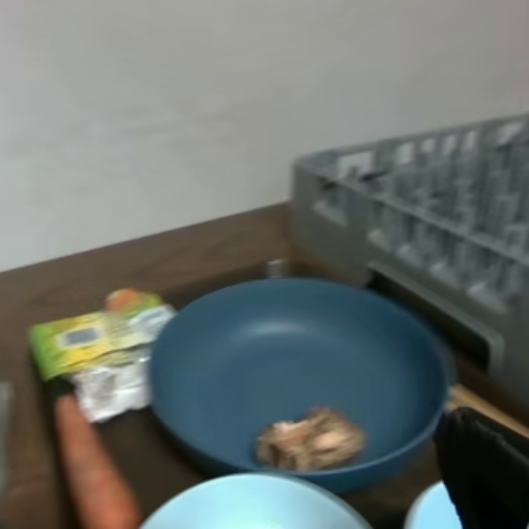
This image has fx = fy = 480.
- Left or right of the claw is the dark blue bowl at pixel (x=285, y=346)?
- right
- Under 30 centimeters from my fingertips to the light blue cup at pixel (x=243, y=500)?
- yes
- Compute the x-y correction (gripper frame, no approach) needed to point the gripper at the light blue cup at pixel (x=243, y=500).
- right 1.5 centimeters; down 14.1 centimeters
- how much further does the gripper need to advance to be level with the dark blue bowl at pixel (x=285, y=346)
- 26.0 centimeters
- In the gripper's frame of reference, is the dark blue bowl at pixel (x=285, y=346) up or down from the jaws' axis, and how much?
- down 16.6 centimeters
